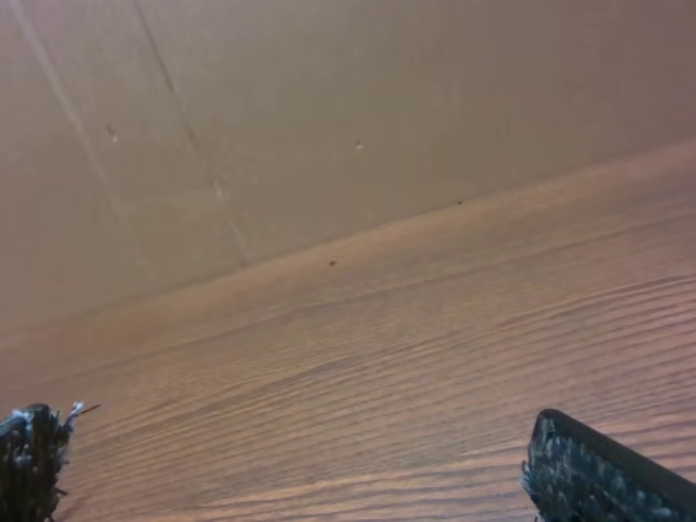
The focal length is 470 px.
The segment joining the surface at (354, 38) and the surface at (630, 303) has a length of thirty-nine centimetres.
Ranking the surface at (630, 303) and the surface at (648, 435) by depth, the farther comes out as the surface at (630, 303).
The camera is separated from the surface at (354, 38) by fifty-four centimetres.
